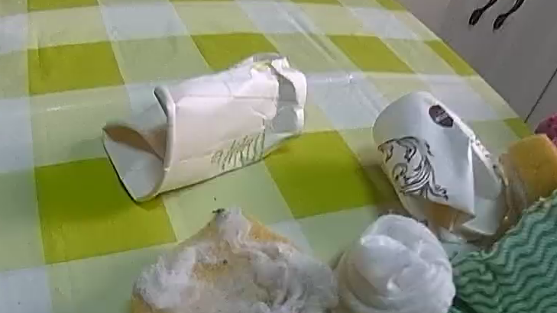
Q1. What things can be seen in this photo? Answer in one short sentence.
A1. There are two crushed paper cups, a white wad, a yellow piece with white fluff, and a green wavy-patterned item on a checked tablecloth.

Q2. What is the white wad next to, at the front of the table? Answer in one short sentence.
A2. The white wad is next to the yellow piece covered in white fluff.

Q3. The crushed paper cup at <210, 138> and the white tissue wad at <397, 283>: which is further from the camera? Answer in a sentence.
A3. Between the crushed paper cup at <210, 138> and the white tissue wad at <397, 283>, the greater distance from the camera belongs to the crushed paper cup.

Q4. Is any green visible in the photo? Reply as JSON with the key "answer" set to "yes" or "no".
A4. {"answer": "yes"}

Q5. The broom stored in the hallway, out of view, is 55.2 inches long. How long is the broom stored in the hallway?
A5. 55.2 inches

